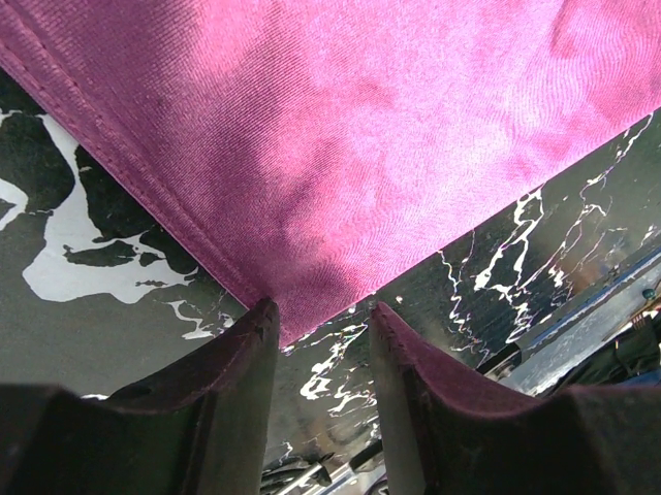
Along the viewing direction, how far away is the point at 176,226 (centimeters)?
10.6 cm
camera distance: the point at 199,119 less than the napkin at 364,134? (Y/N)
Y
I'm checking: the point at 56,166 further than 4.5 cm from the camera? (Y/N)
Y
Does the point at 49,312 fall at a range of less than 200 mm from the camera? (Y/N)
Y
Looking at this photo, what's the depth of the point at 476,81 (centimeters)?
12.6 cm
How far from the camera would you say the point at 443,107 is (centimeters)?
12.7 cm
